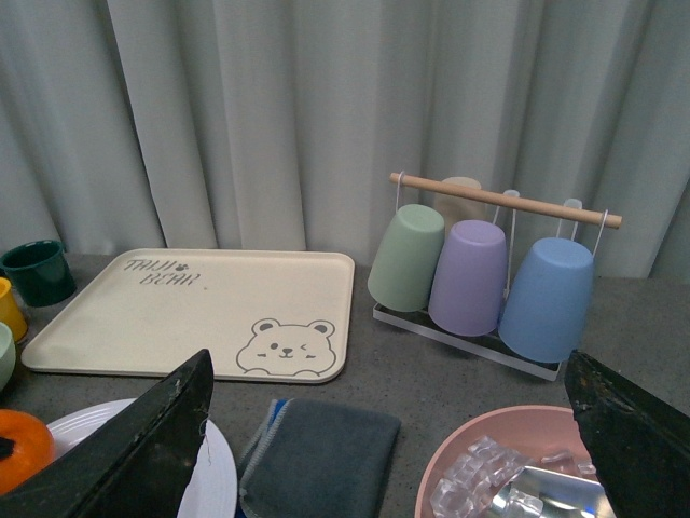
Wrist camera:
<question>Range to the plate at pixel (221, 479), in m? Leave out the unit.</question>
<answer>0.345</answer>
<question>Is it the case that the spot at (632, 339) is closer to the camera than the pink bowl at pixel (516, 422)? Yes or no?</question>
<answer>no</answer>
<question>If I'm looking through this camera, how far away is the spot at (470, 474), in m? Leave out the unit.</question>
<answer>0.294</answer>
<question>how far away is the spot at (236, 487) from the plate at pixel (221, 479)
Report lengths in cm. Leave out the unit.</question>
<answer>1.6</answer>
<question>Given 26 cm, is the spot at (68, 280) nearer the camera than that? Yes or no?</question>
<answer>no</answer>
